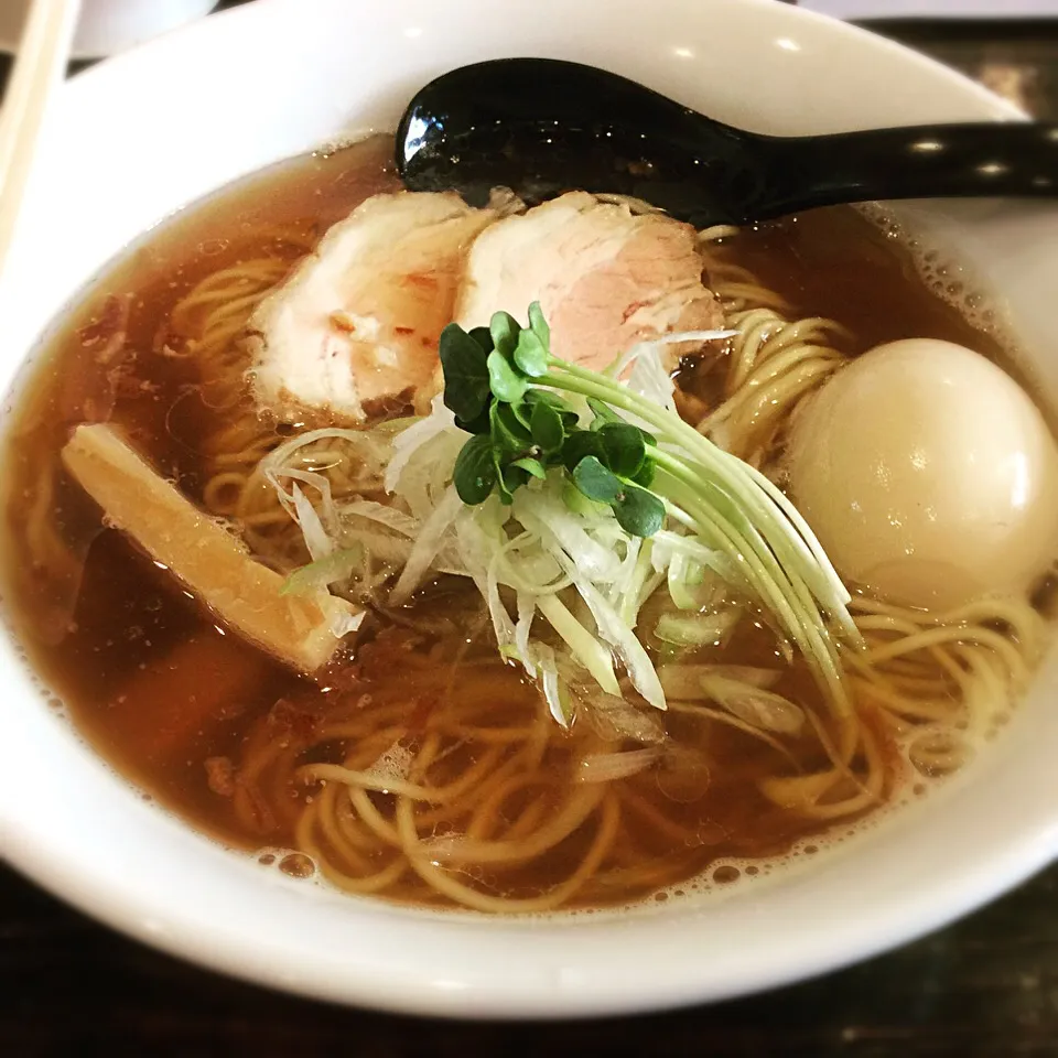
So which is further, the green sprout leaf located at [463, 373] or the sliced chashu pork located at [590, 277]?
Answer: The sliced chashu pork is farther.
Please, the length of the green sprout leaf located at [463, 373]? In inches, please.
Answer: Around 0.6 inches, longest side.
